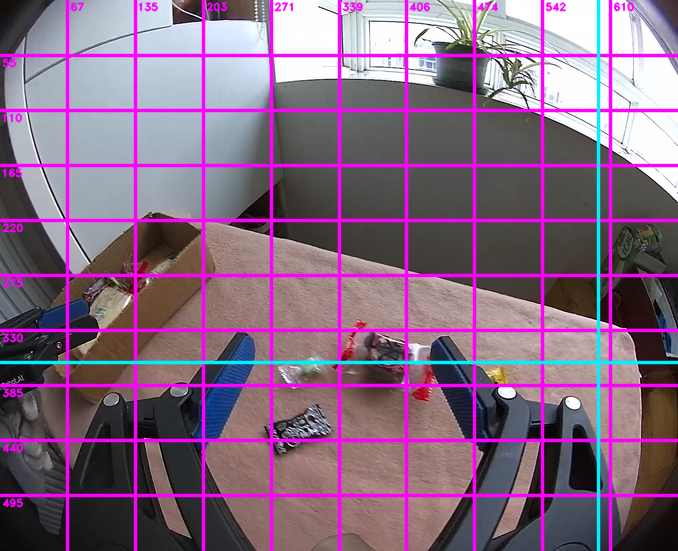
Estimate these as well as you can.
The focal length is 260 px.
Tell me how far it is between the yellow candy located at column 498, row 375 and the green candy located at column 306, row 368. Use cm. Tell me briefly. About 18.2 cm.
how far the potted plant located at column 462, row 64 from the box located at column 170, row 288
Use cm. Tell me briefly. Approximately 69.3 cm.
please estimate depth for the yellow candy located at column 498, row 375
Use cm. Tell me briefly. About 20.0 cm from the camera.
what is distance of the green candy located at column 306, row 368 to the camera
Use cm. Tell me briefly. Close to 21.7 cm.
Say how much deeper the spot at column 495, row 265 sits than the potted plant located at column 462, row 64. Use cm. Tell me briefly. The gap is 30.7 cm.
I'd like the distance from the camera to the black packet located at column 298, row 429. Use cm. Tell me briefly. 17.8 cm from the camera.
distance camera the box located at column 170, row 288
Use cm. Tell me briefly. Maybe 25.1 cm.
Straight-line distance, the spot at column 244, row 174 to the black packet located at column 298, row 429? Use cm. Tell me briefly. Straight line: 63.2 cm.
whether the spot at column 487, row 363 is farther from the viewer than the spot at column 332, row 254 No
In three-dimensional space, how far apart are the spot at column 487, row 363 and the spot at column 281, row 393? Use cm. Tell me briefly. Roughly 19.9 cm.
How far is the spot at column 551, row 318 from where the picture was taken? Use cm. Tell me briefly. It's roughly 24.1 cm from the lens.
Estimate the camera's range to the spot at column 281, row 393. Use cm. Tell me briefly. Close to 20.9 cm.
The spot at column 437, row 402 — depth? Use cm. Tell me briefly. Maybe 19.6 cm.
